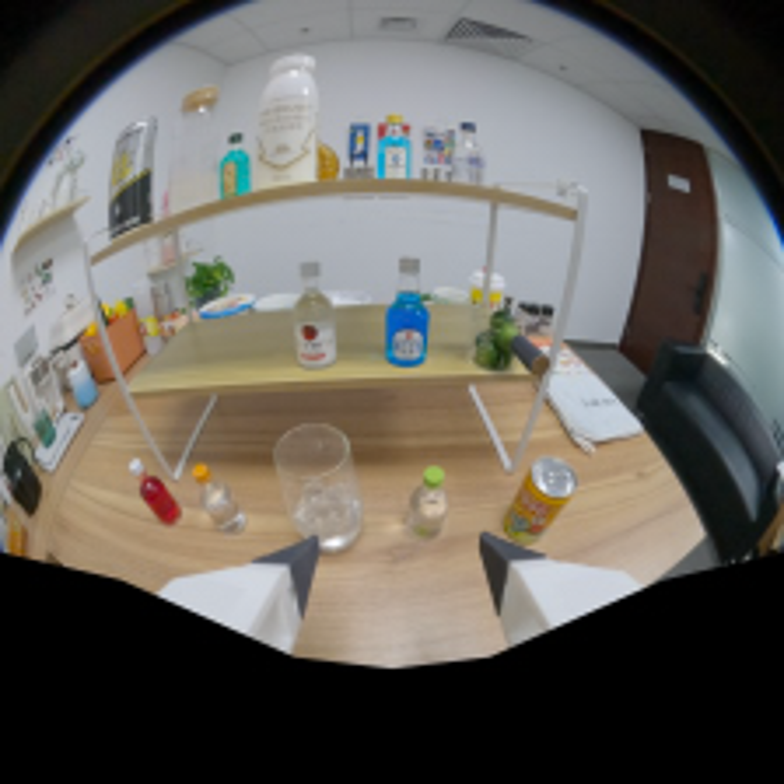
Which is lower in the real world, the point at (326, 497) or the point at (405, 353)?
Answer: The point at (326, 497) is lower.
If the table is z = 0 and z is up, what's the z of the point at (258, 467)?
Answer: Its height is 0 mm.
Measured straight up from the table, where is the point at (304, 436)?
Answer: Its height is 127 mm.
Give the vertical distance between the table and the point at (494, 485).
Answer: It's 0 mm up.
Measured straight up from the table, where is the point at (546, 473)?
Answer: Its height is 95 mm.
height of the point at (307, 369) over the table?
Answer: It's 160 mm up.
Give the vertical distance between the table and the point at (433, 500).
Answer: It's 74 mm up.
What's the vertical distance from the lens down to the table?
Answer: The camera is at 306 mm.
